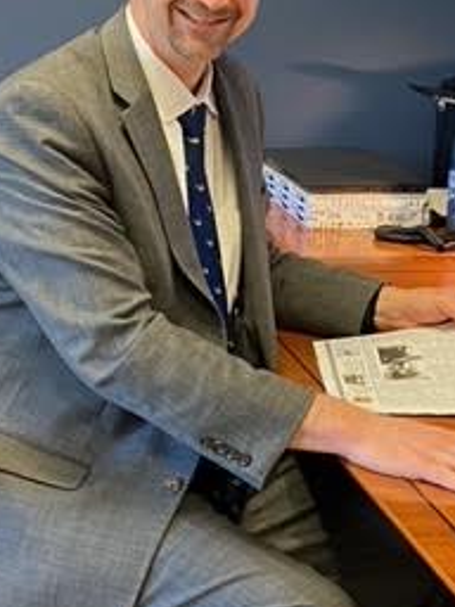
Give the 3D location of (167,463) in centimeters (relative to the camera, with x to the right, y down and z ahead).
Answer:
(-7, 19, 200)

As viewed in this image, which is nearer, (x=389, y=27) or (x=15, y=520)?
(x=15, y=520)

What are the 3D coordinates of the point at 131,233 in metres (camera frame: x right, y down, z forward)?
(-0.11, -0.08, 2.01)

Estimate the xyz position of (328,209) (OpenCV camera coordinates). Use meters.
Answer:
(0.17, -0.15, 2.80)

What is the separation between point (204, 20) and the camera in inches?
80.2

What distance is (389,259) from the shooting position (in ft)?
8.71

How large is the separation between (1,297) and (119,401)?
8.3 inches

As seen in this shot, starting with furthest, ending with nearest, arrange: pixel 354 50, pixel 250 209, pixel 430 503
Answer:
1. pixel 354 50
2. pixel 250 209
3. pixel 430 503

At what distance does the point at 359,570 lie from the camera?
2296 mm

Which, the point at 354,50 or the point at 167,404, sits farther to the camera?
the point at 354,50

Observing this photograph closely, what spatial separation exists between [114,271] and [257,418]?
0.75ft

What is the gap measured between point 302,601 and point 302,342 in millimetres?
498

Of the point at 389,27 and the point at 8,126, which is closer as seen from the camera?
the point at 8,126

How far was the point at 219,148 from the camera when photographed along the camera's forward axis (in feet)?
7.23

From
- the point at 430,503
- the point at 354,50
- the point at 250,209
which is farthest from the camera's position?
the point at 354,50

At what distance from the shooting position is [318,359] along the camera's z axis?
7.14 ft

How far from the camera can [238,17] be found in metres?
2.06

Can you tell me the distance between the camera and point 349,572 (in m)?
2.30

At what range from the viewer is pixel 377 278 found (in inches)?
100

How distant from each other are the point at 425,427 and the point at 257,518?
14.7 inches

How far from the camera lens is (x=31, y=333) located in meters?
2.03

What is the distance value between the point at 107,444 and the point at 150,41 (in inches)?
19.4

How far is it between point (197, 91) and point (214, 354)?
39 centimetres
